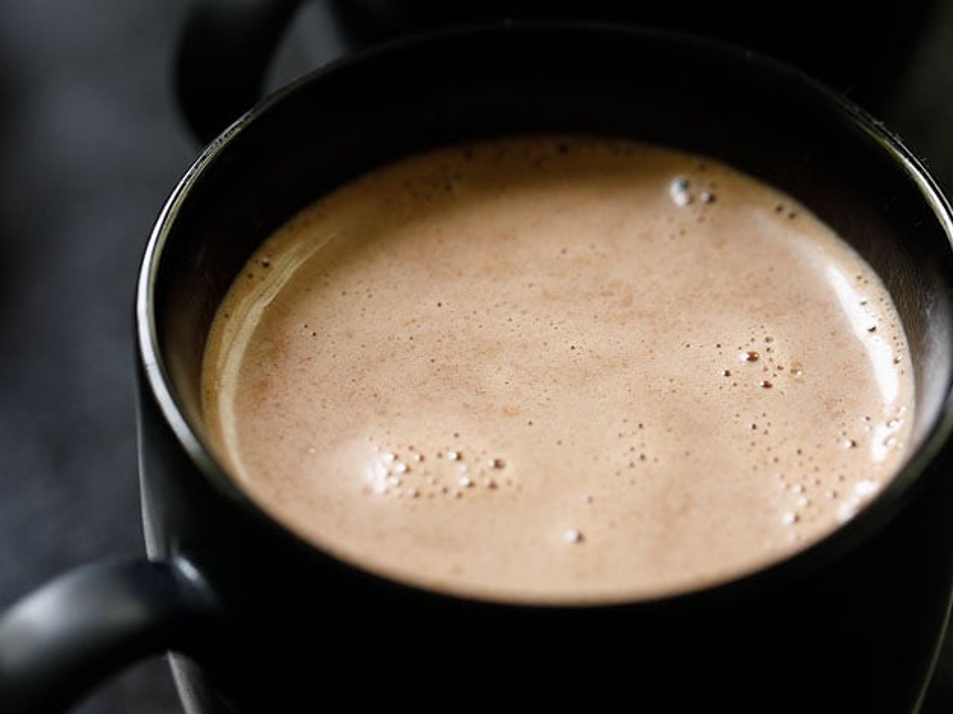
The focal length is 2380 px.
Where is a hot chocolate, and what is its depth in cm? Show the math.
Position in the image: (559, 373)
Edge pixels: (208, 367), (911, 379)
Span in pixels = sqrt((911 - 208)**2 + (379 - 367)**2) = 703 px
Physical span ~ 7.9 cm
Depth = focal length * physical span / span in pixels = 2380 * 7.9 / 703 = 26.7 cm
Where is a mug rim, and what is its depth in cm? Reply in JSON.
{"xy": [753, 573], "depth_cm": 21.7}
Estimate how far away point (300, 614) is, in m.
0.222
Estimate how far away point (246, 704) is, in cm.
23.6
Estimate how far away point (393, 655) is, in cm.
22.0
